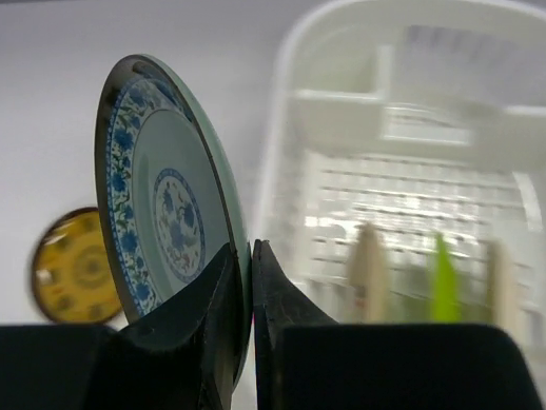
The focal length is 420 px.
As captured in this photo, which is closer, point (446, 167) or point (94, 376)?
point (94, 376)

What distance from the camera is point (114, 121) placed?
0.21 metres

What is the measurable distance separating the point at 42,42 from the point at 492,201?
0.67 metres

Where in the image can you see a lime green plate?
(441,280)

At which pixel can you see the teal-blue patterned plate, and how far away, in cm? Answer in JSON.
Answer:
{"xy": [162, 210], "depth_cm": 21.1}

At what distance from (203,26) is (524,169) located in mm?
462

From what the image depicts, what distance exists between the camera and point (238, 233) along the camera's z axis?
132 millimetres

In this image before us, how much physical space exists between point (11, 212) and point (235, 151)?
310mm

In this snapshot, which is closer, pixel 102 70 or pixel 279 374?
pixel 279 374

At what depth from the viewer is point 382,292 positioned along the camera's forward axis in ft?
1.11

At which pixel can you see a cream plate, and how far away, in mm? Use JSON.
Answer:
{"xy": [372, 271], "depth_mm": 349}

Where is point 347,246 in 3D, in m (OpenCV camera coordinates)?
(0.085, 0.047, 0.481)

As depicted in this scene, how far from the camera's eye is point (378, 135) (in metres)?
0.48

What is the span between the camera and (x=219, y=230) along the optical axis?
169mm

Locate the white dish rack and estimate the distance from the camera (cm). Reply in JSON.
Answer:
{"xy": [396, 13], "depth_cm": 40.2}

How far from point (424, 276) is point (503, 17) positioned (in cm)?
26.8

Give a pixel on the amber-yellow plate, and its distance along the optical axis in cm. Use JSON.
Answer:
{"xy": [76, 269], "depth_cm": 50.3}

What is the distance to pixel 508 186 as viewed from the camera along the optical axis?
1.586 feet

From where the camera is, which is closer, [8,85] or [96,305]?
[96,305]

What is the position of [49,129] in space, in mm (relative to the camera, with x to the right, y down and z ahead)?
(-316, -107, 573)

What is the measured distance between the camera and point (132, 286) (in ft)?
0.74

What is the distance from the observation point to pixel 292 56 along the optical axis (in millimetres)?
381
